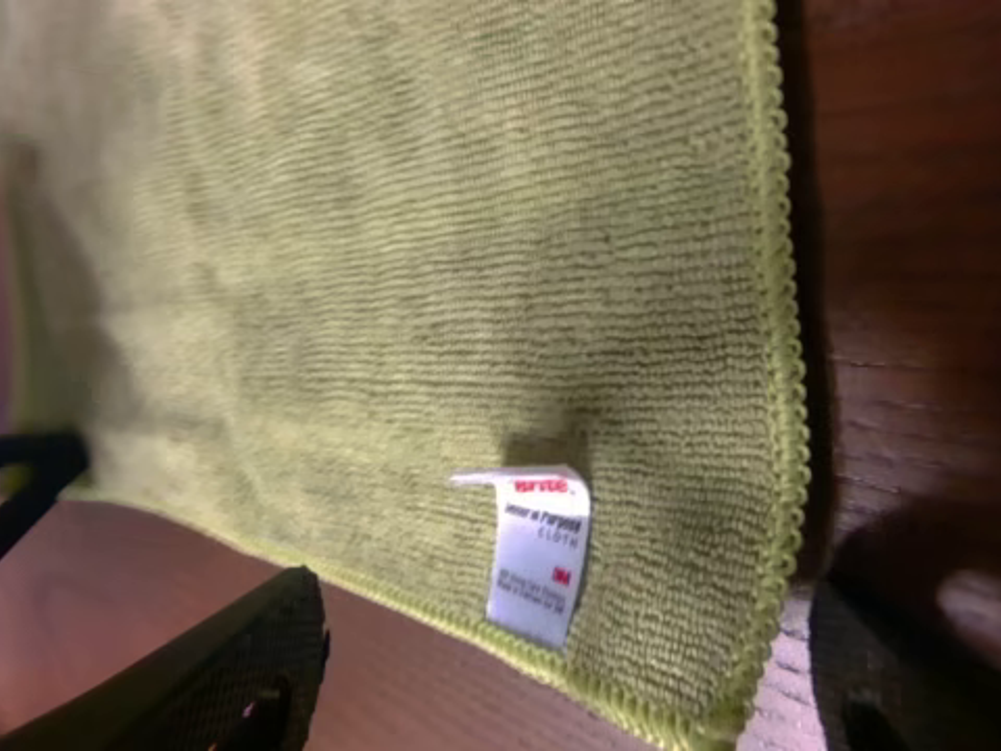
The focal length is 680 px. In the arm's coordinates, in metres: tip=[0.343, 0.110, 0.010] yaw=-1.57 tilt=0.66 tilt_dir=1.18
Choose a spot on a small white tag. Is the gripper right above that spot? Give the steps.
Small white tag: pixel (541, 491)
Spot straight below the gripper: (614, 580)
Gap right in the picture ≈ -0.018 m
Gap up in the picture ≈ 0.009 m
Picture right, in the arm's axes = (cos(yaw), sin(yaw)) = (cos(-1.57), sin(-1.57)) = (0.001, -1.000)
Picture up, in the arm's axes = (-sin(yaw), cos(yaw)) = (1.000, 0.001)
Move = gap right × picture right + gap up × picture up = -0.018 × (0.001, -1.000) + 0.009 × (1.000, 0.001) = (0.009, 0.018) m
Goal = tip + move = (0.343, 0.110) + (0.009, 0.018) = (0.352, 0.128) m
Length of the move = √(0.009² + 0.018²) = 0.02012 m
Lined up (within 0.02 m)? 0.02012 ≥ 0.02, so no
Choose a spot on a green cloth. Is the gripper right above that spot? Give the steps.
Green cloth: pixel (397, 222)
Spot straight below the gripper: (614, 580)
Gap right in the picture ≈ -0.055 m
Gap up in the picture ≈ 0.056 m
Picture right, in the arm's axes = (cos(yaw), sin(yaw)) = (cos(-1.57), sin(-1.57)) = (0.001, -1.000)
Picture up, in the arm's axes = (-sin(yaw), cos(yaw)) = (1.000, 0.001)
Move = gap right × picture right + gap up × picture up = -0.055 × (0.001, -1.000) + 0.056 × (1.000, 0.001) = (0.056, 0.055) m
Goal = tip + move = (0.343, 0.110) + (0.056, 0.055) = (0.399, 0.165) m
Length of the move = √(0.056² + 0.055²) = 0.078 m
Lined up (within 0.02 m)? 0.078 ≥ 0.02, so no
